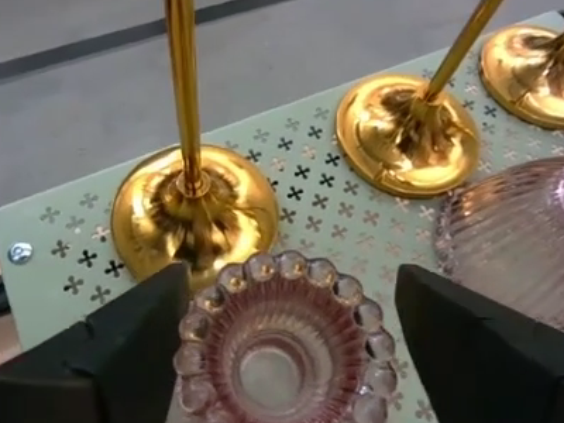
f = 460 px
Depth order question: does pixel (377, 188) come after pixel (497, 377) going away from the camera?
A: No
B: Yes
B
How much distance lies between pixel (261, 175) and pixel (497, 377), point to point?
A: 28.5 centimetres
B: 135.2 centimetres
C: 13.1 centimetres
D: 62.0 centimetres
C
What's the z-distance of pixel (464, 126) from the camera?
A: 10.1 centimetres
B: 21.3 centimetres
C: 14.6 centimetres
B
